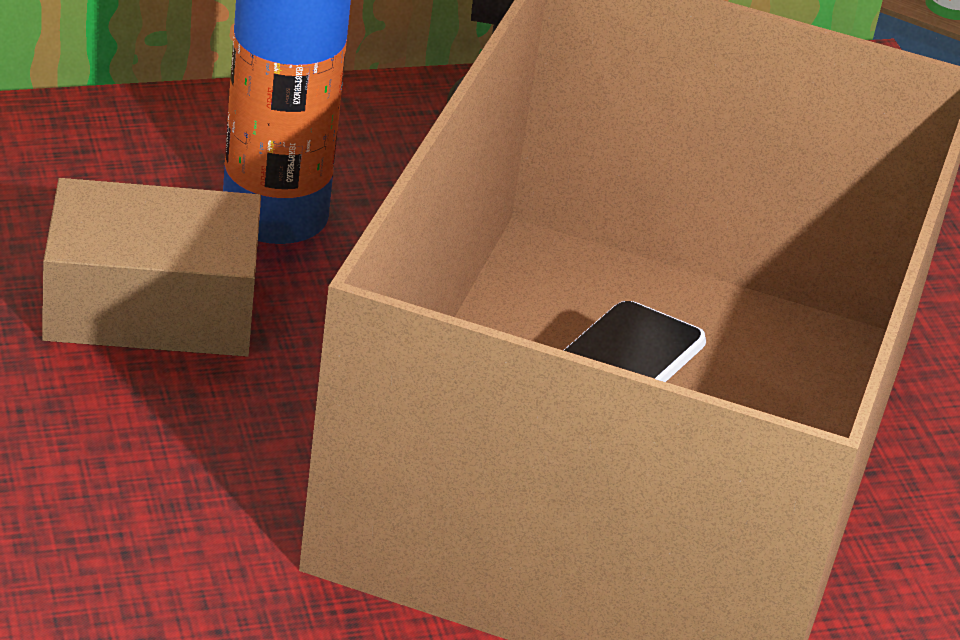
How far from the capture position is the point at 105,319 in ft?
5.47

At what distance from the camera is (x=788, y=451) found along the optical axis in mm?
1368

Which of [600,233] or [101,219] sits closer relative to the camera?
[101,219]

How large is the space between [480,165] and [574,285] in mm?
150

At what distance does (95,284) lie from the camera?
1.65m

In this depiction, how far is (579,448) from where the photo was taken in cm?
141.5

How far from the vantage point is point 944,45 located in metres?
3.81

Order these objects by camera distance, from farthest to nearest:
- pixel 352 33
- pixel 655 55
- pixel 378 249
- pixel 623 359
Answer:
pixel 352 33 > pixel 655 55 > pixel 623 359 > pixel 378 249

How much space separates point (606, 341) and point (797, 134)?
0.21 m

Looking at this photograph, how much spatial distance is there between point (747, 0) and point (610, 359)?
57.6cm

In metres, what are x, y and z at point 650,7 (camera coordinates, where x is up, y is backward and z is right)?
(0.207, -1.701, 0.113)

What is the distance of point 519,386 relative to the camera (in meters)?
1.40

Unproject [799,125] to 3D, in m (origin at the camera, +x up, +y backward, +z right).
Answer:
(0.130, -1.716, 0.214)

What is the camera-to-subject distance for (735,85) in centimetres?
171.4

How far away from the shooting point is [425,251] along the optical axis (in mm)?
1591

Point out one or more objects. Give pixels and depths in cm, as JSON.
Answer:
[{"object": "box", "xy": [150, 267], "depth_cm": 164.3}]

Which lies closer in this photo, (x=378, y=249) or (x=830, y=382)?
(x=378, y=249)

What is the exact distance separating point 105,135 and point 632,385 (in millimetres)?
625
